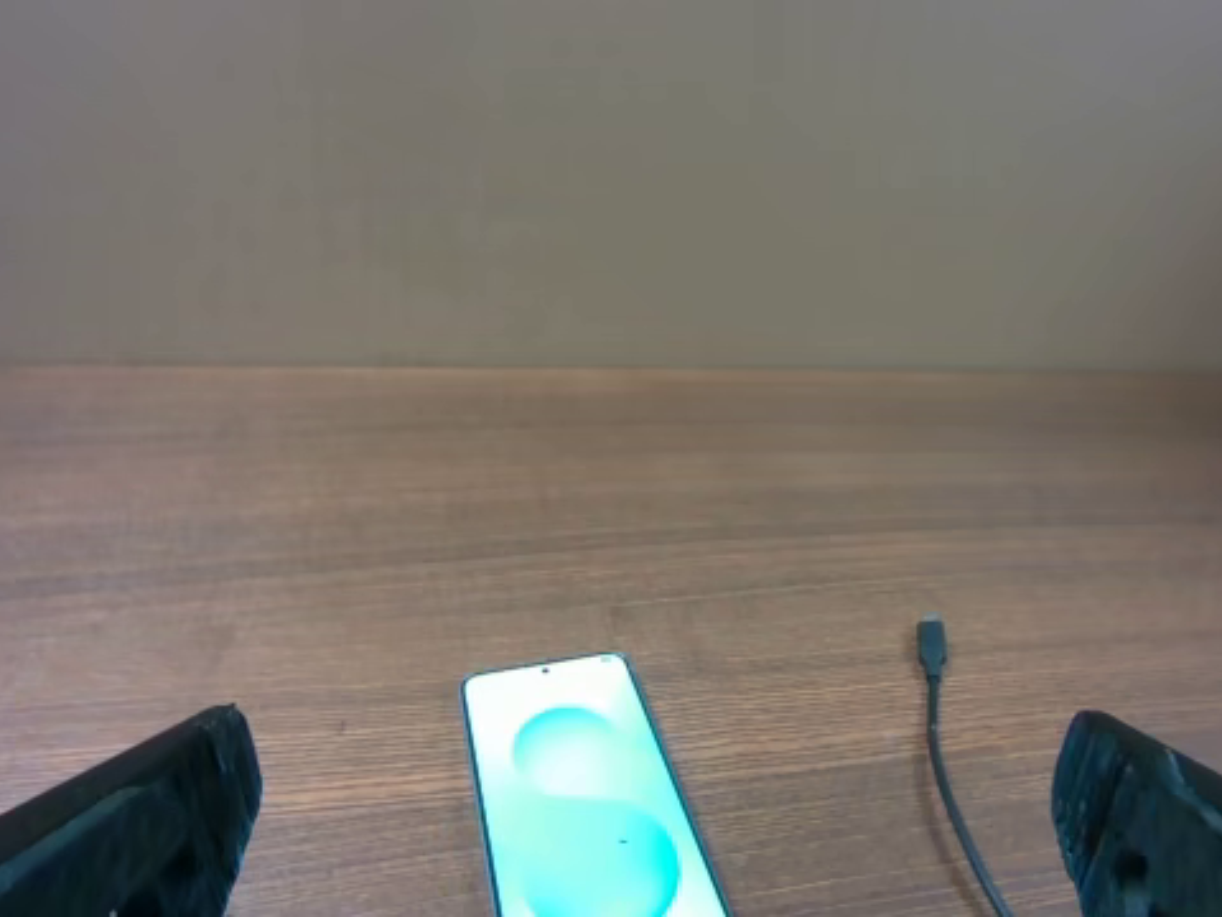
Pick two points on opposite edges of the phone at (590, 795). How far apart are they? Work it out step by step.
Real size ≈ 6.7 cm
Opposite edges: (482, 813), (676, 782)
Apparent size = sqrt((676 - 482)^2 + (813 - 782)^2) = 196 px
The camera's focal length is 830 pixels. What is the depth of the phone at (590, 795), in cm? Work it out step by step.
Distance = focal length * real size / apparent size = 830 * 6.7 / 196 = 28.4 cm
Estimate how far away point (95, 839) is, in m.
0.068
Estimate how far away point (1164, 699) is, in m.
0.371
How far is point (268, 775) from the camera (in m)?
0.291
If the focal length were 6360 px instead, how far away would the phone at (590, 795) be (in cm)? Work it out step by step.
Distance = focal length * real size / apparent size = 6360 * 6.7 / 196 = 217.4 cm
